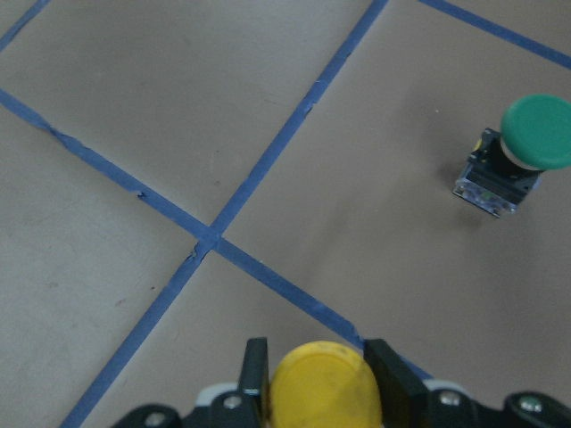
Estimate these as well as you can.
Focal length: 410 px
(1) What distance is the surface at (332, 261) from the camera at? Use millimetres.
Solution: Close to 256 millimetres.
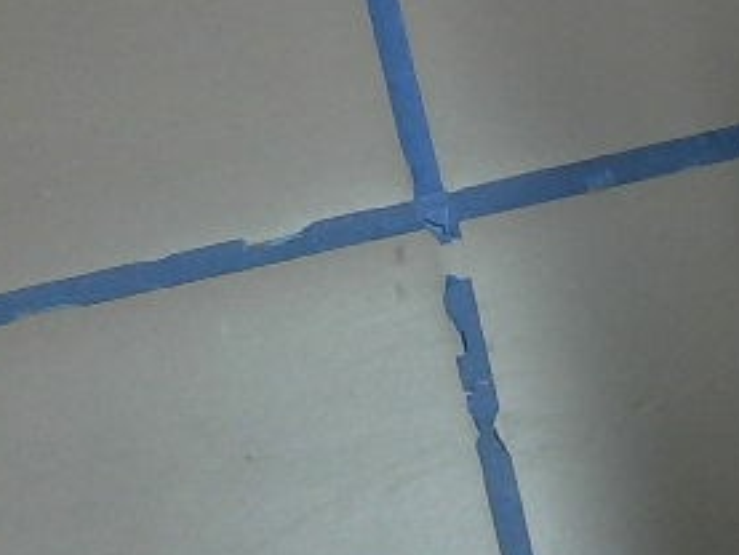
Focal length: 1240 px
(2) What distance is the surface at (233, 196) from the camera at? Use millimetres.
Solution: Close to 409 millimetres.
